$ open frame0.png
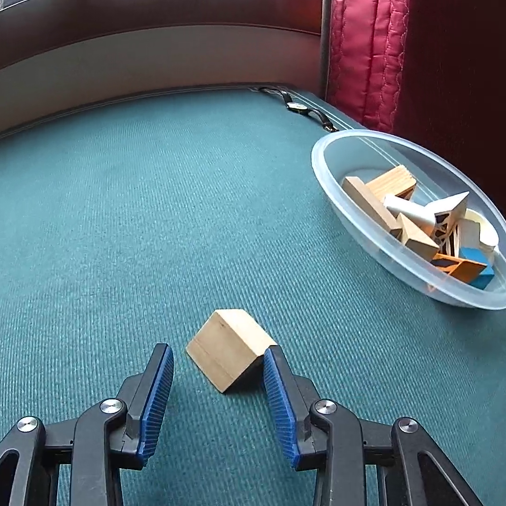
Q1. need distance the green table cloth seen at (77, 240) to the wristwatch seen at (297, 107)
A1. 35.0 centimeters.

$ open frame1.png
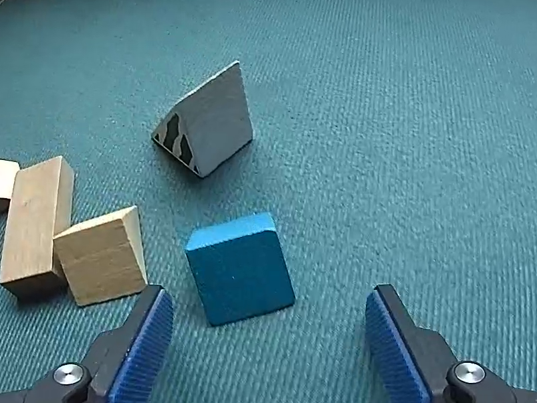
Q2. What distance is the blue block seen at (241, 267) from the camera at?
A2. 12.7 centimeters.

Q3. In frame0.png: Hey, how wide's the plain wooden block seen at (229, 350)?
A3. 3.5 centimeters.

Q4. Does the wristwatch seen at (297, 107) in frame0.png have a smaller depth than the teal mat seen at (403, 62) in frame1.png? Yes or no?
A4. No.

